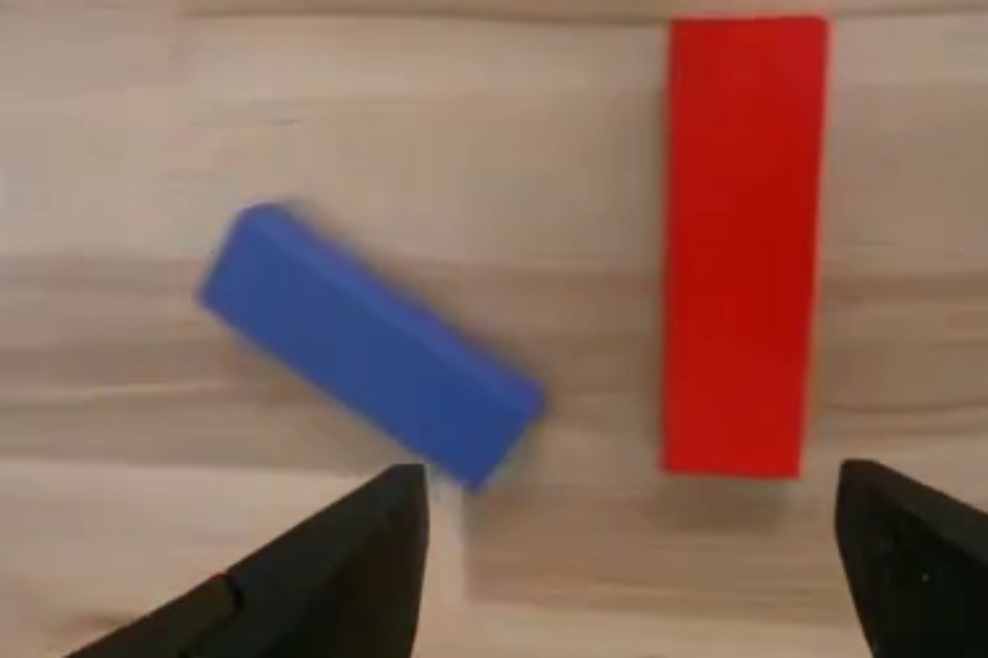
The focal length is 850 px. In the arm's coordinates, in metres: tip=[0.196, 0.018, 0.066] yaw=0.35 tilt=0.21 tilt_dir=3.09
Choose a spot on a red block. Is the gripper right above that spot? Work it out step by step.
Red block: pixel (740, 245)
Where the gripper would land: (679, 352)
Error right in the image ≈ 0.011 m
Error up in the image ≈ 0.022 m
Image right, in the arm's axes = (cos(yaw), sin(yaw)) = (cos(0.35), sin(0.35)) = (0.939, 0.343)
Image up, in the arm's axes = (-sin(yaw), cos(yaw)) = (-0.343, 0.939)
Move = error right × image right + error up × image up = 0.011 × (0.939, 0.343) + 0.022 × (-0.343, 0.939) = (0.003, 0.024) m
New position = tip + move = (0.196, 0.018) + (0.003, 0.024) = (0.199, 0.042) m
Distance to move = √(0.003² + 0.024²) = 0.024 m
Lined up (within 0.02 m)? 0.024 ≥ 0.02, so no
